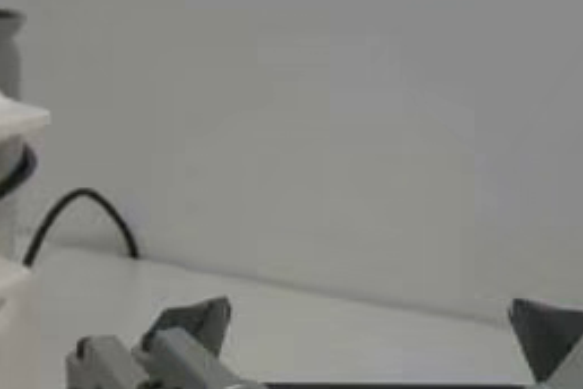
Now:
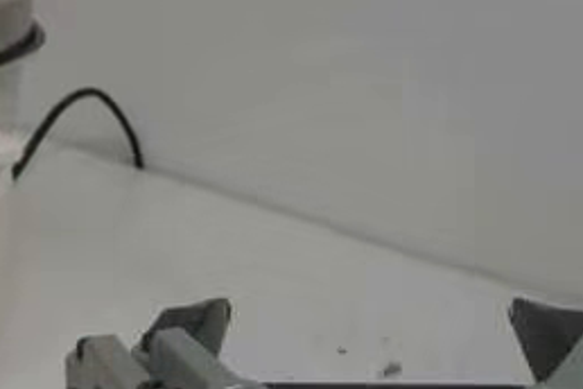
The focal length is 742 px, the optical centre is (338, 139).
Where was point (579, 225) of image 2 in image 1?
[563, 256]
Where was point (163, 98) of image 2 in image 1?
[152, 187]
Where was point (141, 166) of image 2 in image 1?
[136, 256]
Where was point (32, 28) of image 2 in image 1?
[24, 152]
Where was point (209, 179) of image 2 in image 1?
[206, 260]
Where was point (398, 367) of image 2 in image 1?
out of view
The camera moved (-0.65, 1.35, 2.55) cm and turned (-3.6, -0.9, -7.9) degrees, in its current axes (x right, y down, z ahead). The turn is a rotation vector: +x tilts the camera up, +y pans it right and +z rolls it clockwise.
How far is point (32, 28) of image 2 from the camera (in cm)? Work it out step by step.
In image 1: (24, 152)
Lens distortion: small
Without the rotation = (24, 152) rotated by (3.6, 0.9, 7.9) degrees = (41, 63)
Shift in y = 63 − 28 = 35 px
Pixels from centre = 63 − 139 = -76 px
Depth = (focal length × move down − pixels from centre × move ahead) / shift = (742 × 1.35 − (-76) × 2.55) / 35 = (1001.7 − (-193.8)) / 35 = 1195.5 / 35 = 34.2 cm
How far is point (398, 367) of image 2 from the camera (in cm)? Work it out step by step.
In image 1: out of view, so can't triangulate
Depth by eye ≈ 40.1 cm
